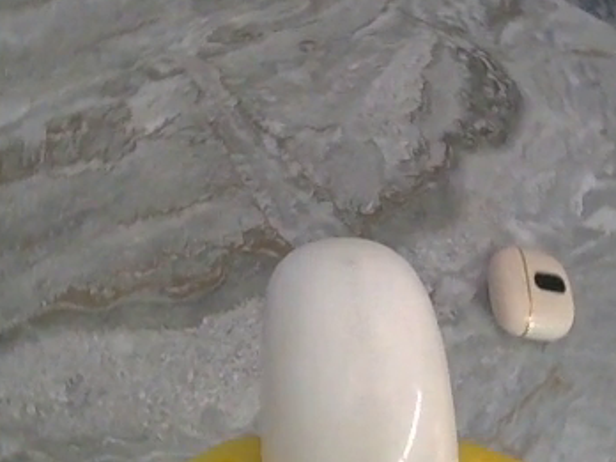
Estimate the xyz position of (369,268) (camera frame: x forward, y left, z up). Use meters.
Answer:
(0.077, -0.007, -0.004)

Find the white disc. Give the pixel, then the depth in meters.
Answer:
(356, 385), 0.067 meters

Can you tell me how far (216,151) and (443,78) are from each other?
0.605 feet

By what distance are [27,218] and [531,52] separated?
391 mm

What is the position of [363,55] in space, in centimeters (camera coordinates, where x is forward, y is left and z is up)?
(49.2, -4.0, 12.5)

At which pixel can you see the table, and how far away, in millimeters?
[38, 154], 381 millimeters

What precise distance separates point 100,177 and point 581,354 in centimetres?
28.0

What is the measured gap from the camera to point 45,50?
16.95 inches

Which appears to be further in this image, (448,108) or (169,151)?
(448,108)

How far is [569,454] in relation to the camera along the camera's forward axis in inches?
13.25

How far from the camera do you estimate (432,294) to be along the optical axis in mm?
379

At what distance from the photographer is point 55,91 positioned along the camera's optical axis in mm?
412

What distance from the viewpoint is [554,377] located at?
1.186 ft

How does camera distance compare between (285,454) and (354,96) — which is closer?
(285,454)

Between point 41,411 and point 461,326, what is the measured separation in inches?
8.23

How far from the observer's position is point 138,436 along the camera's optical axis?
0.301 meters

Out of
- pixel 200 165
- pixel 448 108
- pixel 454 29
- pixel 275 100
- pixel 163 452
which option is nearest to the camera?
pixel 163 452

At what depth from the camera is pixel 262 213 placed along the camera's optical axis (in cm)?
38.8

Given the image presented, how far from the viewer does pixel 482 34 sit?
21.25 inches
